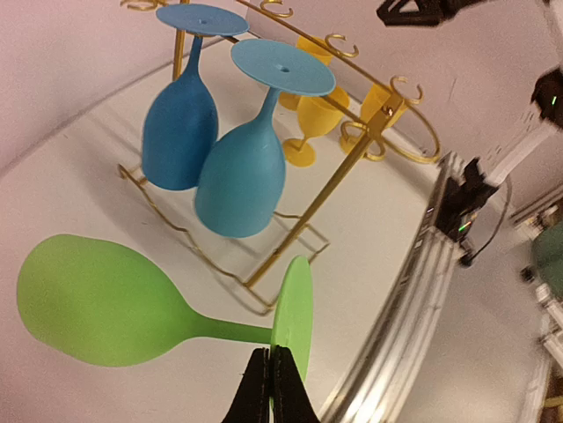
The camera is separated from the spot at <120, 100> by 57 centimeters.
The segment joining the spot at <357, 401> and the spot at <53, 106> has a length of 77 centimeters.
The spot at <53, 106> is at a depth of 46 centimeters.
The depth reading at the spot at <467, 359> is 47 centimeters.
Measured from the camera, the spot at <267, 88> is 70 centimeters away.
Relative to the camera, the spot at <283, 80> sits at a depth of 18 centimeters.
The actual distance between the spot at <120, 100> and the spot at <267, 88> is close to 35 centimeters.
